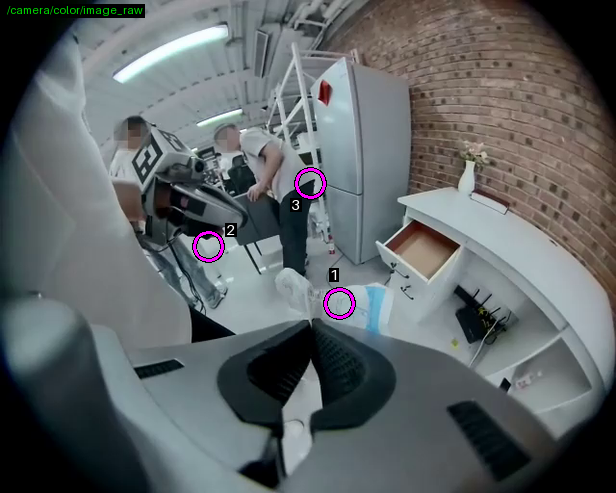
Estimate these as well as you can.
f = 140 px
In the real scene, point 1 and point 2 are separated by 3.185 metres, point to point.
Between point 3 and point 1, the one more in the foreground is point 1.
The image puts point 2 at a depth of 2.589 metres.
